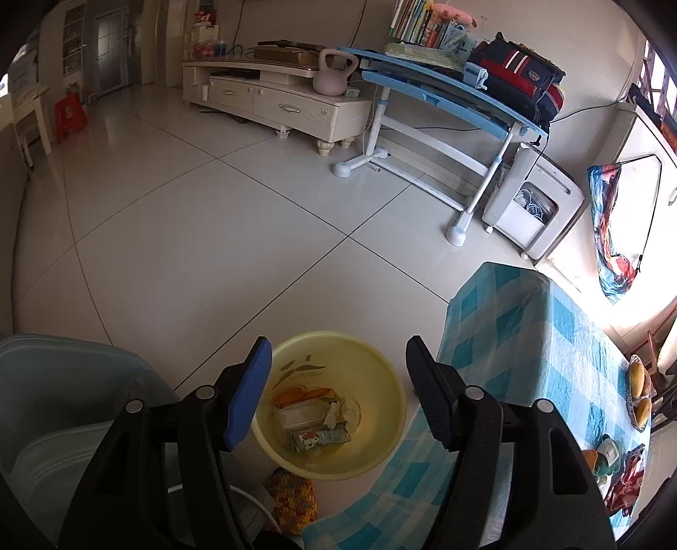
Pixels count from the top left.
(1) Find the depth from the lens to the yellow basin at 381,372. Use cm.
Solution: Its depth is about 37 centimetres.
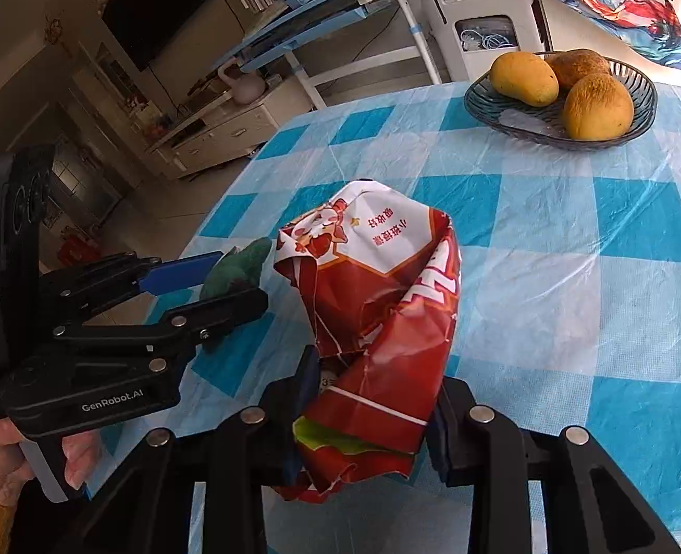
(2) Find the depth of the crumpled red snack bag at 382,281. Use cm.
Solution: Its depth is about 11 centimetres.
